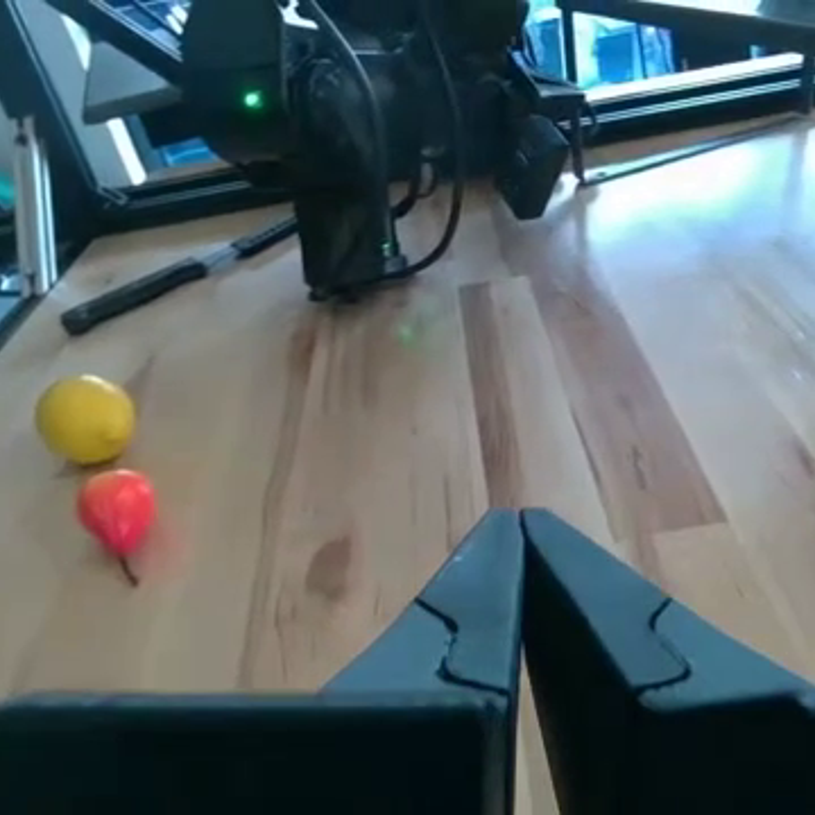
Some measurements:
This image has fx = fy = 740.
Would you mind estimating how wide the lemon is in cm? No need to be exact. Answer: 5 cm wide.
